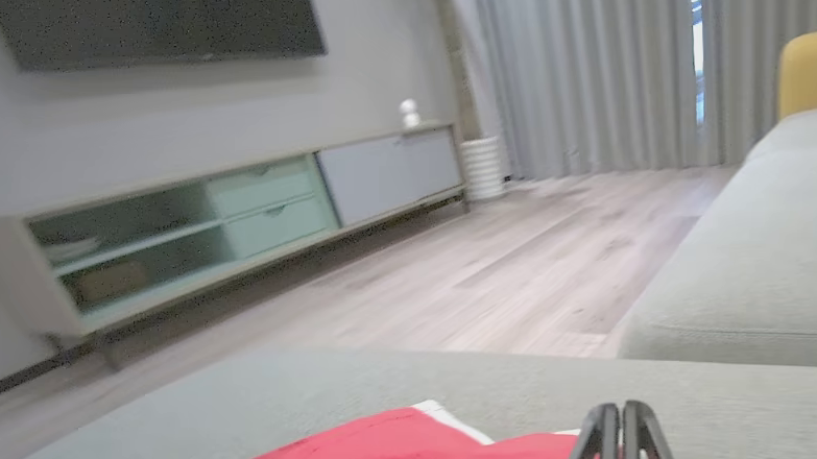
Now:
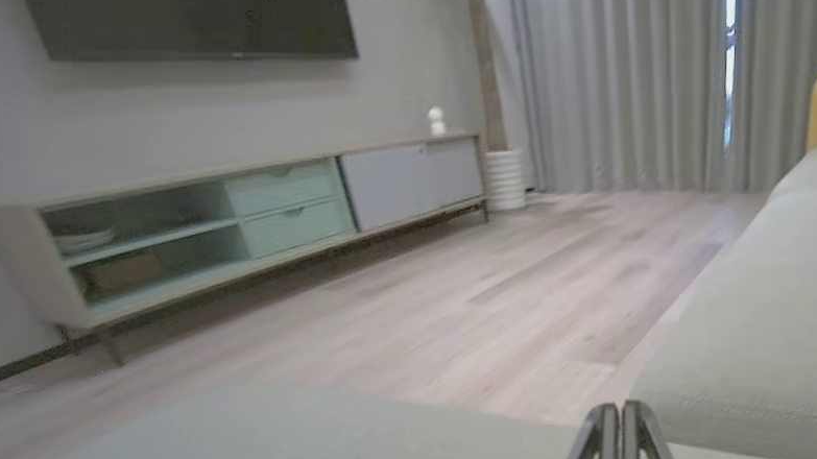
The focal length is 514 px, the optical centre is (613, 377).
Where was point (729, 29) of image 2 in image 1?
[695, 5]
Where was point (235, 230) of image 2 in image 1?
[219, 231]
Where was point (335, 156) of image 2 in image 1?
[312, 153]
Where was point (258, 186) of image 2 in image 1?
[239, 186]
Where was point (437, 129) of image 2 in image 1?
[411, 121]
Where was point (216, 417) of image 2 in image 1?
[240, 373]
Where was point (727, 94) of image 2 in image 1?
[697, 71]
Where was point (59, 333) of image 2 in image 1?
[52, 345]
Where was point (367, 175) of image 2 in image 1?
[346, 170]
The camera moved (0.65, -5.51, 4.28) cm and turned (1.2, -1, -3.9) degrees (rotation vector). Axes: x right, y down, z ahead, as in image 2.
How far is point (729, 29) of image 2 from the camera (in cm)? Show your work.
Same point in image 1: (695, 5)
Lens distortion: small
With the camera's turn undone = (695, 5) rotated by (-1.2, 1, 3.9) degrees = (727, 27)
Shift in x = 727 - 729 = -2 px, too small to triangulate
Estimated depth ≈ 302.3 cm
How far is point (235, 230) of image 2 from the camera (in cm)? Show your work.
Same point in image 1: (219, 231)
Lens distortion: too large to triangulate
Estimated depth ≈ 178.3 cm
